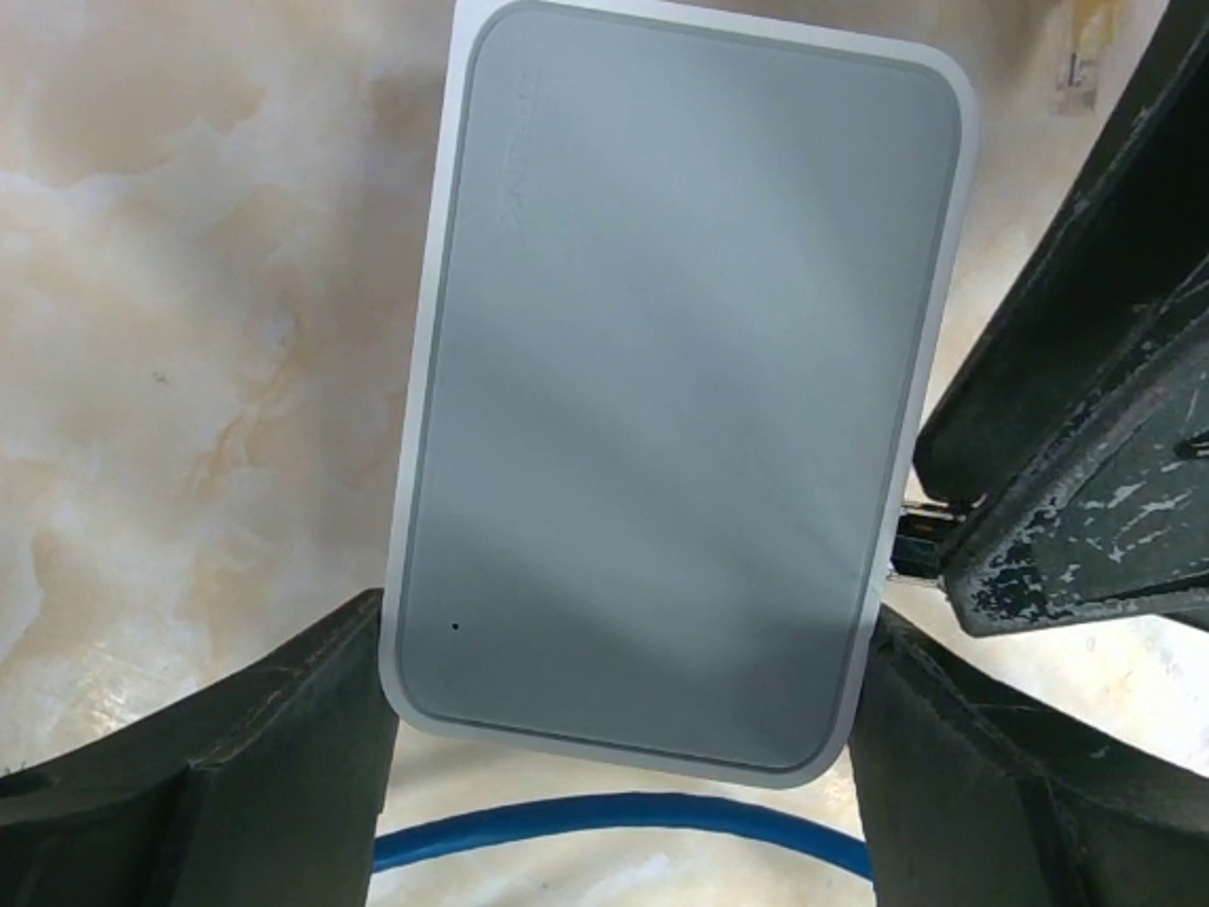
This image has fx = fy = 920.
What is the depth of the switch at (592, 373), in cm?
12.3
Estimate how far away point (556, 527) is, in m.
0.126
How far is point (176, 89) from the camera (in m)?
0.138
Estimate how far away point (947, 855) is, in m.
0.099
